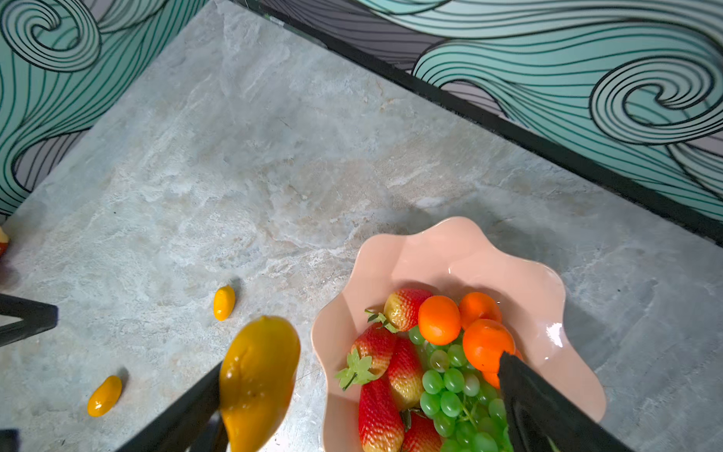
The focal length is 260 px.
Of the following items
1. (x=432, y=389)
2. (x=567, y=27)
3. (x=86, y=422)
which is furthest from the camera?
(x=86, y=422)

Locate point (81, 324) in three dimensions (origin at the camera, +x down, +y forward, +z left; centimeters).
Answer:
(12.1, 34.7, 36.7)

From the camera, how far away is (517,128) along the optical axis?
0.363m

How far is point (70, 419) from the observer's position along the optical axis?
31.9 centimetres

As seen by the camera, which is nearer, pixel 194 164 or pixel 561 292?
pixel 561 292

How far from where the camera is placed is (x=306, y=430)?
287 mm

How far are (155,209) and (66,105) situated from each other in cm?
27.1

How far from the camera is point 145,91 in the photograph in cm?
44.2

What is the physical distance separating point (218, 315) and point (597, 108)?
50.0 centimetres

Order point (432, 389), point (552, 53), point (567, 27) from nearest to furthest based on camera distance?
point (432, 389) → point (567, 27) → point (552, 53)

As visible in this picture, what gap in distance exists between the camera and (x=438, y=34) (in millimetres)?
339

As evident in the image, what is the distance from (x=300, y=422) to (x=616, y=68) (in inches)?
18.86

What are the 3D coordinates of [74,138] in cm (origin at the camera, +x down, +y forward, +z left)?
(-14.3, 45.7, 50.1)

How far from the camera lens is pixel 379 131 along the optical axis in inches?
14.52

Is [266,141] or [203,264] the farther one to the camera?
[266,141]

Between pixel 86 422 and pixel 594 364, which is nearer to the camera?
pixel 594 364

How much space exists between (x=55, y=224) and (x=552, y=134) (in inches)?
28.51

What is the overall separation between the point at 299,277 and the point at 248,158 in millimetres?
184

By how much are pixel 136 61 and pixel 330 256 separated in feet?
1.679

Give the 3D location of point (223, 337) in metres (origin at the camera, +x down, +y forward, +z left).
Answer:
(0.127, 0.322, 0.169)

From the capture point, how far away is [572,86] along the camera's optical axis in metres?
0.294

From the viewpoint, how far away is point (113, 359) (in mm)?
331

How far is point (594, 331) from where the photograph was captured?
0.279m
